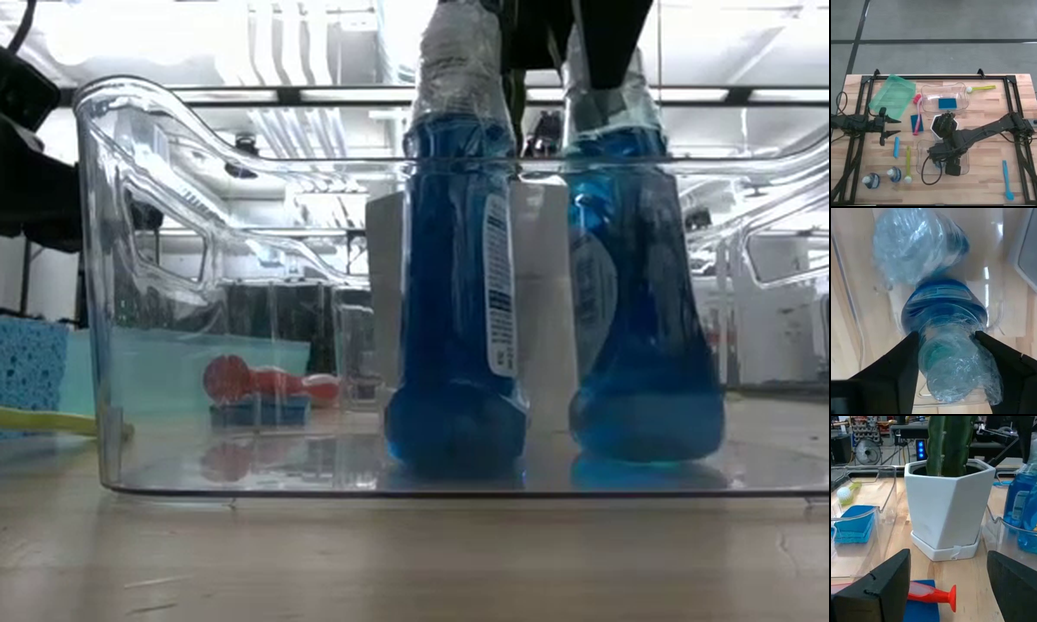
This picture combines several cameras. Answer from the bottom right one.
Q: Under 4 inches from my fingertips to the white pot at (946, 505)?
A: No.
